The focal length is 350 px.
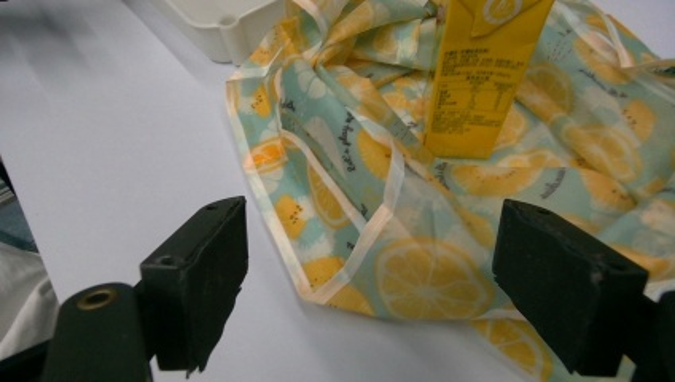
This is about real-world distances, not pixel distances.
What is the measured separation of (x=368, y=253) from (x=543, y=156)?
13.1 cm

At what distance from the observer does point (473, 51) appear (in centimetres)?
15.9

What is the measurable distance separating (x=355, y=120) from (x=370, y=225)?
0.176 ft

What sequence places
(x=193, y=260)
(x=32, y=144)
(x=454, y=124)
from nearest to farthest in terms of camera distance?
(x=193, y=260)
(x=454, y=124)
(x=32, y=144)

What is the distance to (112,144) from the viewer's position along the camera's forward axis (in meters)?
0.253

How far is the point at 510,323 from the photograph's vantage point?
154mm

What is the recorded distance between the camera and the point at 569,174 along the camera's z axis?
177 millimetres

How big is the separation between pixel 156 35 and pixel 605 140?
0.368 meters

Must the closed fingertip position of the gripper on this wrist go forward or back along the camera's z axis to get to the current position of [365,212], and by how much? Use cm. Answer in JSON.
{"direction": "forward", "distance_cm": 5.4}

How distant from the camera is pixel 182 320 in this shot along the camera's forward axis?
0.212ft

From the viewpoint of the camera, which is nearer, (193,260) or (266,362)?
(193,260)

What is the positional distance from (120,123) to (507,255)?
0.926ft

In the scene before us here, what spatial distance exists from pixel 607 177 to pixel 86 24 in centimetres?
45.5

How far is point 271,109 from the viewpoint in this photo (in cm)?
24.8

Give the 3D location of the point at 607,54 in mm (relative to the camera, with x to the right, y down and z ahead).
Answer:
(181, -91, 230)

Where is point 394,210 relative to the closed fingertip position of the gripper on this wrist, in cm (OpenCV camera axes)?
(1.5, 0.2, 3.6)

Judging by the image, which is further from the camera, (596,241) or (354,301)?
(354,301)

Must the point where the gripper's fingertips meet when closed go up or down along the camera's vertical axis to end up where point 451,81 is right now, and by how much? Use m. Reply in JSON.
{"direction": "up", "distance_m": 0.061}

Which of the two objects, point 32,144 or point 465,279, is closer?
point 465,279

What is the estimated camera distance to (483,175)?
19.4 centimetres

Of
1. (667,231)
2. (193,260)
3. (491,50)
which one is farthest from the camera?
(491,50)

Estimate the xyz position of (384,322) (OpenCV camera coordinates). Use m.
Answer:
(0.023, 0.064, 0.169)

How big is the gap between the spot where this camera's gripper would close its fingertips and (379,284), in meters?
0.059

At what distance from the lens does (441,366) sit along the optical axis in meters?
0.156

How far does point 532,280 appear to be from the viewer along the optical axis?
0.264 feet

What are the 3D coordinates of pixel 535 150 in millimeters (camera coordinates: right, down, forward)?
(123, -25, 213)

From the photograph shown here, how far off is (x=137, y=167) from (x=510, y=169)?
0.238 m
